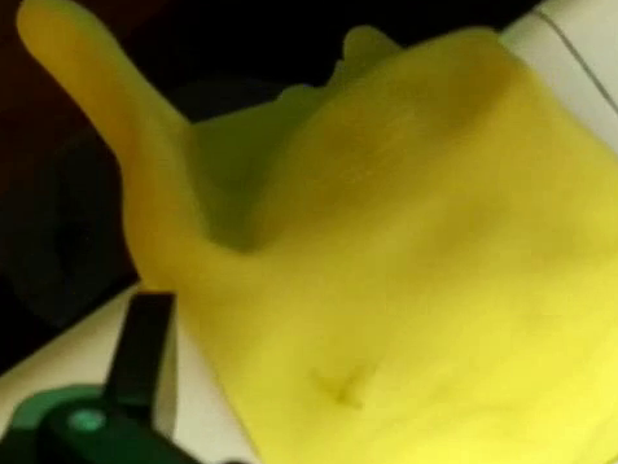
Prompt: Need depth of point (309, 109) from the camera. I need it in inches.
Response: 9.0 in

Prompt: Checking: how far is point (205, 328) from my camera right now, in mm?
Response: 201 mm

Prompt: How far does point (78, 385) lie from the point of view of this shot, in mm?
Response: 207 mm

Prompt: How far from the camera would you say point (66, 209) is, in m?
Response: 1.003 m

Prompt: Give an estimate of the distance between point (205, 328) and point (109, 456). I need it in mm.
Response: 94 mm

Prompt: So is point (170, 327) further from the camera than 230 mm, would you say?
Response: no

